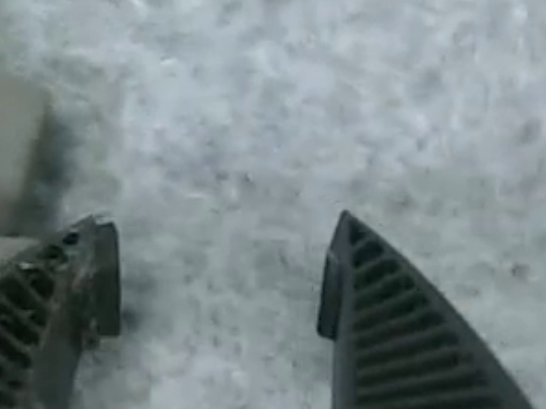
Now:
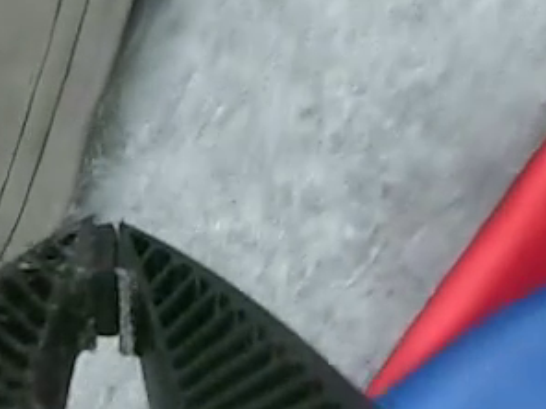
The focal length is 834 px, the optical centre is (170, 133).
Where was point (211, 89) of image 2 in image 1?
[185, 402]
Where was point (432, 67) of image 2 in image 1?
[538, 346]
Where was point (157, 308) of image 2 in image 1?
on the gripper
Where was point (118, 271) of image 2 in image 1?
on the gripper
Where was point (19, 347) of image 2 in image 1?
on the gripper
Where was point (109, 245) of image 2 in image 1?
on the gripper
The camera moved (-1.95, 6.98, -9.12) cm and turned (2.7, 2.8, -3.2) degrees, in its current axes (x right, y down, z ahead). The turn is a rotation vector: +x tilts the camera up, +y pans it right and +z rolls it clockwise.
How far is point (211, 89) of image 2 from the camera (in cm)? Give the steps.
Match in image 1: (185, 402)
Lens distortion: small
With the camera's turn undone = (185, 402) rotated by (-2.7, -2.8, 3.2) degrees = (128, 446)
Parallax in y = 446 - 89 = 357 px
Pixels from centre = 446 - 133 = 313 px
Depth = (focal length * move down - pixels from centre * move ahead) / parallax = (834 * 6.98 - 313 * (-9.12)) / 357 = (5821.32 - (-2854.56)) / 357 = 8675.88 / 357 = 24.3 cm
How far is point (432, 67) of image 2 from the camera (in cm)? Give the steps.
Match in image 1: (538, 346)
Lens distortion: small
With the camera's turn undone = (538, 346) rotated by (-2.7, -2.8, 3.2) degrees = (482, 403)
Parallax in y = 403 - 67 = 336 px
Pixels from centre = 403 - 133 = 270 px
Depth = (focal length * move down - pixels from centre * move ahead) / parallax = (834 * 6.98 - 270 * (-9.12)) / 336 = (5821.32 - (-2462.4)) / 336 = 8283.72 / 336 = 24.7 cm
